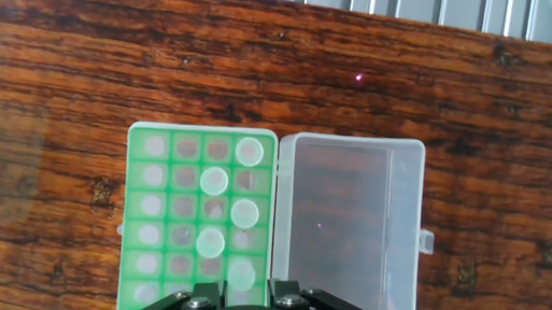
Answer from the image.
depth of the spot at [364, 251]:
16.6 inches
real distance the spot at [75, 193] to the spot at [48, 64]:
4.3 inches
the spot at [364, 251] distance from the spot at [53, 303]:
10.5 inches
the spot at [53, 303] observed depth:
15.7 inches
camera-nearest of the spot at [215, 165] and the spot at [48, 64]:
the spot at [215, 165]
the spot at [335, 46] depth (from camera):
16.5 inches
the spot at [75, 193] distance from lens:
15.8 inches
the spot at [296, 195] distance from viewpoint:
16.4 inches
